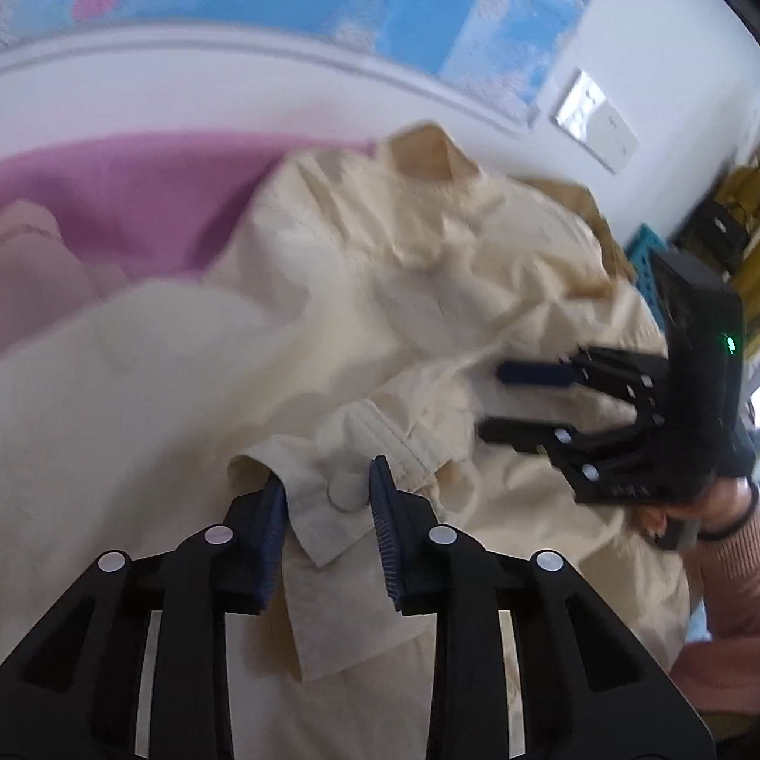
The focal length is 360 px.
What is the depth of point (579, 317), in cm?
21.8
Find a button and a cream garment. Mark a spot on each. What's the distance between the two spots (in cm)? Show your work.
Button: pixel (349, 494), depth ≈ 12.4 cm
Cream garment: pixel (352, 323), depth ≈ 19.5 cm
Offset in the image plane ≈ 7.2 cm
Depth offset = 19.5 - 12.4 = 7.1 cm
Straight-line distance = √(offset in the image plane² + depth offset²) = √(7.2² + 7.1²) = 10.1 cm
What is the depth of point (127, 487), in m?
0.114
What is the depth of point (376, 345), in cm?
20.1
